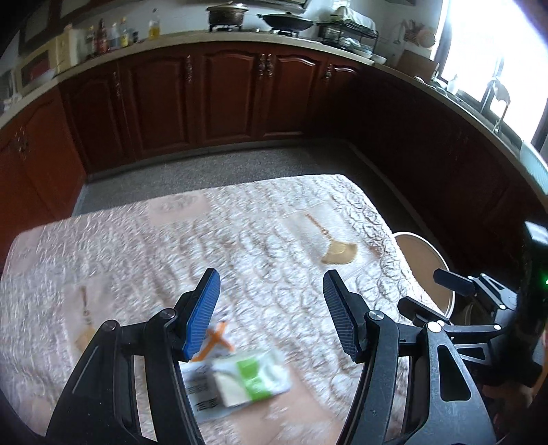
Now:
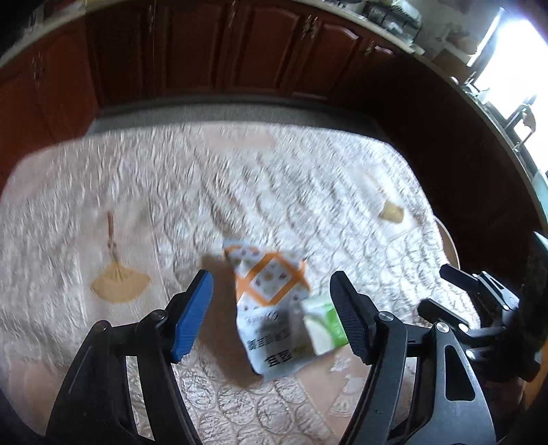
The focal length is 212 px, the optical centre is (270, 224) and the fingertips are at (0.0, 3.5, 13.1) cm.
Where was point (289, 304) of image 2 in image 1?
[213, 361]
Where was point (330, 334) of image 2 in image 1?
[245, 389]
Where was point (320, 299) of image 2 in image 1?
[239, 356]
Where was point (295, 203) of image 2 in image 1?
[226, 267]
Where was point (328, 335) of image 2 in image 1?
[243, 390]
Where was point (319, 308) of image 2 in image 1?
[233, 365]
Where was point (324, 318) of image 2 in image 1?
[238, 374]
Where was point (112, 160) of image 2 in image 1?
[81, 242]
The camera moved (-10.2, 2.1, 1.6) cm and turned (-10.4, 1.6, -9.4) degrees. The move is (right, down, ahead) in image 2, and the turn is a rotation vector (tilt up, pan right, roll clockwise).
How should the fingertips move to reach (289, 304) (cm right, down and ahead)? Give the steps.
Same point in image 1: (213, 361)
Lens distortion: too large to triangulate
Depth by eye ≈ 18.4 cm
Right of the camera ≈ 1.7 cm
Down from the camera ≈ 7.4 cm
Offset = (right, down, depth) − fingertips = (1.7, 7.4, 18.4) − (0.0, 3.5, 13.1) = (1.7, 3.9, 5.3) cm
Between the fingers? no
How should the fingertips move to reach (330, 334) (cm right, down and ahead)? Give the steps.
Same point in image 1: (245, 389)
Lens distortion: too large to triangulate
Depth by eye ≈ 15.8 cm
Right of the camera ≈ 5.1 cm
Down from the camera ≈ 9.5 cm
Offset = (right, down, depth) − fingertips = (5.1, 9.5, 15.8) − (0.0, 3.5, 13.1) = (5.1, 6.0, 2.7) cm
Between the fingers? no
